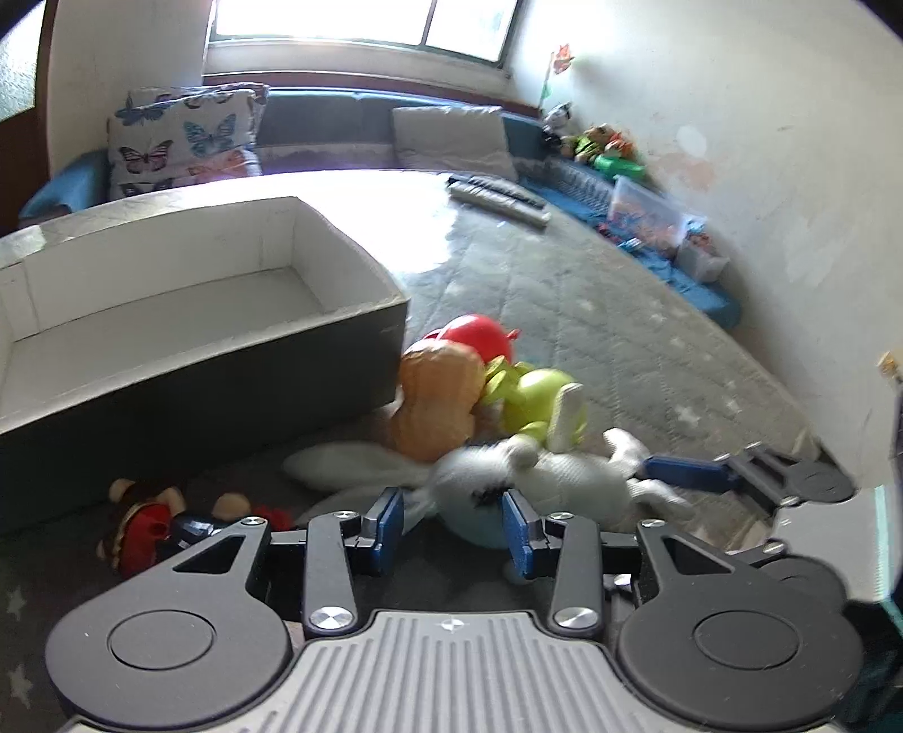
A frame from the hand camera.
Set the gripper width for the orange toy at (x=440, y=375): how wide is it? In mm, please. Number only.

35

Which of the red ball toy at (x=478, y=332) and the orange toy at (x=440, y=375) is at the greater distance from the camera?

red ball toy

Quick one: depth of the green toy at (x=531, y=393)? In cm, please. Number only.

22.3

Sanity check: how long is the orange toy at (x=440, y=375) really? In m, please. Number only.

0.060

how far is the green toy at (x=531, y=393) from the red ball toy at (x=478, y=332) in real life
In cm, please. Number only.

5.0

